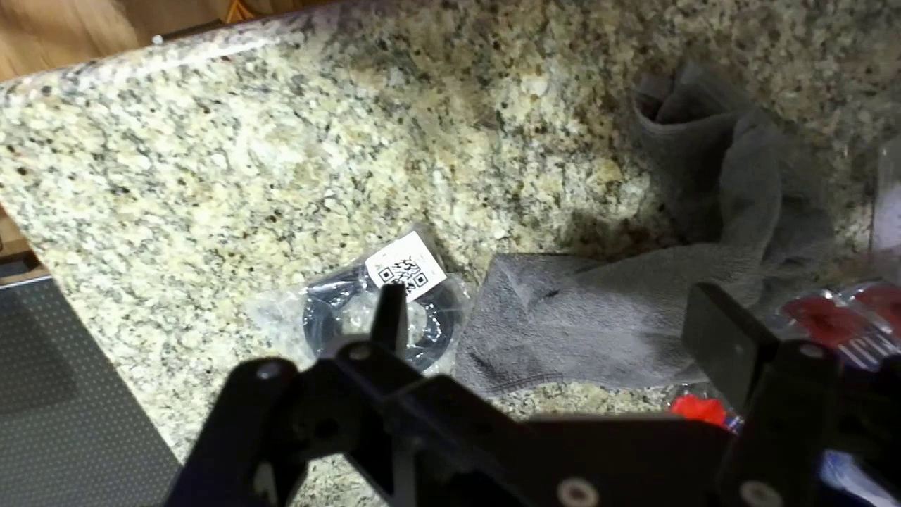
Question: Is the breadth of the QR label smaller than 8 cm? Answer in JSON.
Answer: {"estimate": true}

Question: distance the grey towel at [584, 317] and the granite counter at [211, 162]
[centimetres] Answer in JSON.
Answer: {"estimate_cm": 30.7}

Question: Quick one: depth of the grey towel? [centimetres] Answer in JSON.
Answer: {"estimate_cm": 38.3}

